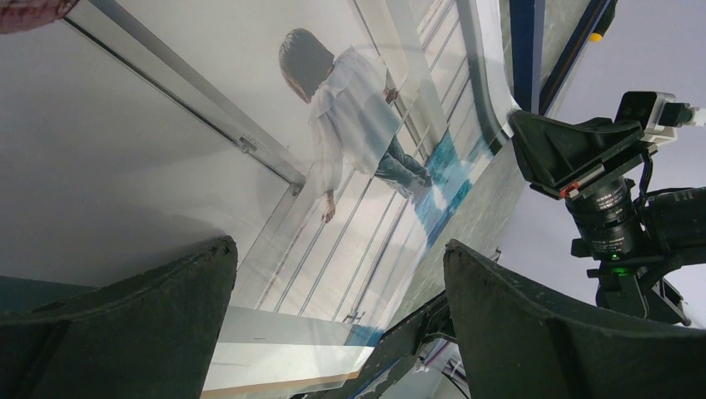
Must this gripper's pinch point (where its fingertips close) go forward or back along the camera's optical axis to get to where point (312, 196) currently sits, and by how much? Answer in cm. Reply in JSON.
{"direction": "forward", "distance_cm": 3.1}

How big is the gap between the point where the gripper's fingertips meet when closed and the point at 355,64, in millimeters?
82

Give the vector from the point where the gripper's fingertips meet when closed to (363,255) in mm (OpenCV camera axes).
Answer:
(14, 20, 102)

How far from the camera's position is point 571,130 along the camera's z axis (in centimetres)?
33.9

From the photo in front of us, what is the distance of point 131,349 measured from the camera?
0.080 m

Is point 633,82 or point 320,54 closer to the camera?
point 320,54

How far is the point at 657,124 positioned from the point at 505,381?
1.299 feet

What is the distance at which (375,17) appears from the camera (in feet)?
0.531

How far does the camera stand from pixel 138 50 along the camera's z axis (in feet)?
0.313

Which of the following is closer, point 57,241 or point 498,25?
point 57,241

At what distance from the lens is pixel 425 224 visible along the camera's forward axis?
1.055 feet

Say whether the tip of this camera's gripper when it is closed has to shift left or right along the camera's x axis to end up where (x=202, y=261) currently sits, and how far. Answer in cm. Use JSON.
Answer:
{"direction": "left", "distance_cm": 4.3}

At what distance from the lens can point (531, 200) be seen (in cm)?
73.4

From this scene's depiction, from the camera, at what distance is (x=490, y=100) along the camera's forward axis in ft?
1.040

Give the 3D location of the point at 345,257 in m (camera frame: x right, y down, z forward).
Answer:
(-0.004, 0.036, 0.234)

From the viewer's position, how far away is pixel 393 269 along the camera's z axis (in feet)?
1.005

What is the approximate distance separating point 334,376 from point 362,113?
228 millimetres

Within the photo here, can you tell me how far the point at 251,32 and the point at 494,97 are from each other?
260 mm

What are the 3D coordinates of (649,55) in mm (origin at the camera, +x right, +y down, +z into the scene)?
(514, -253, 613)

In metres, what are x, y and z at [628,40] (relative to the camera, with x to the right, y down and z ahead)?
(0.490, -0.287, 0.630)

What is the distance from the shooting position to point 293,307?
20.9cm

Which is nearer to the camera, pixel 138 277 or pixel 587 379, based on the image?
pixel 587 379

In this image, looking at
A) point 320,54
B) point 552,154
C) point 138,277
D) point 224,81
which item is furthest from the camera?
point 552,154

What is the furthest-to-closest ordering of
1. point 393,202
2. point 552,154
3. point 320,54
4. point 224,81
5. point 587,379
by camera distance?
point 552,154 → point 393,202 → point 320,54 → point 224,81 → point 587,379

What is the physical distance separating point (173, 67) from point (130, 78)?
1.2cm

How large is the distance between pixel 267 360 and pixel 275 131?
0.457 ft

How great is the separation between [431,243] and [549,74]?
0.307 m
